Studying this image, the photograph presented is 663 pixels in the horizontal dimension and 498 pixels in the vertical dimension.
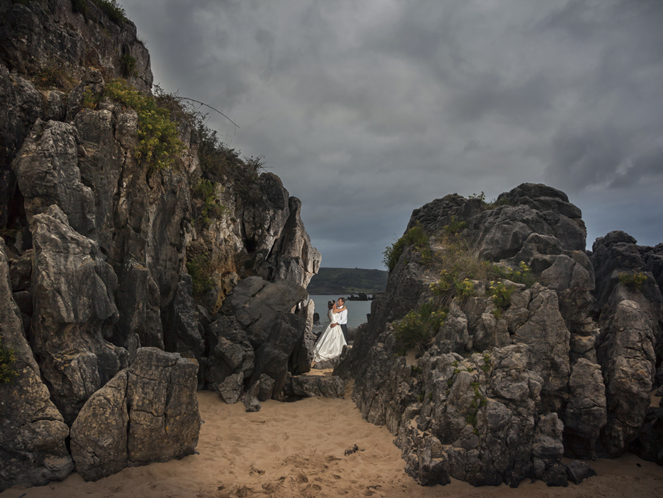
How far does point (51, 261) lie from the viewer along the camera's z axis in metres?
6.00

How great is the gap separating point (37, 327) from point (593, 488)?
9.82 meters

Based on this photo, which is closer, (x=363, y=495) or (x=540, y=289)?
(x=363, y=495)

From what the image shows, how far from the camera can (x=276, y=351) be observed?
1126 centimetres

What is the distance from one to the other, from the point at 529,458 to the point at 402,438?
7.40ft

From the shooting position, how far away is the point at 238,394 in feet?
34.3

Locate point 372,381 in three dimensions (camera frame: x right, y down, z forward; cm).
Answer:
(109, 354, 959)

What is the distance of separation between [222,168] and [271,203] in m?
2.95

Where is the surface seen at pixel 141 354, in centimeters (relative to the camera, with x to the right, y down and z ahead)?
(-341, 189, 634)

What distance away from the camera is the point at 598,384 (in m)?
7.07

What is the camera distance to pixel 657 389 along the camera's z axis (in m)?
8.05

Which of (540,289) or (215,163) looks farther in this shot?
(215,163)

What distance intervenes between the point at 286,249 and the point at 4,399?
14.0 m

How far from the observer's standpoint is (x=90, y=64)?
10619 millimetres

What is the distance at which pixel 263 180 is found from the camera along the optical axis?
1709 cm

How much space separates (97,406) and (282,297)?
24.6 ft

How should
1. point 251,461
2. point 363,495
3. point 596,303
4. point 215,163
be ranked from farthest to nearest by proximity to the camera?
1. point 215,163
2. point 596,303
3. point 251,461
4. point 363,495

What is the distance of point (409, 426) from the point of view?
7.04 m

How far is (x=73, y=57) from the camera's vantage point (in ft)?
30.7

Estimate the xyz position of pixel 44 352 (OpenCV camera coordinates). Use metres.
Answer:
(-4.84, 1.75, 5.93)

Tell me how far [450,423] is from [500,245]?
5271mm

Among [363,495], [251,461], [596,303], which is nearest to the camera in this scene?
[363,495]
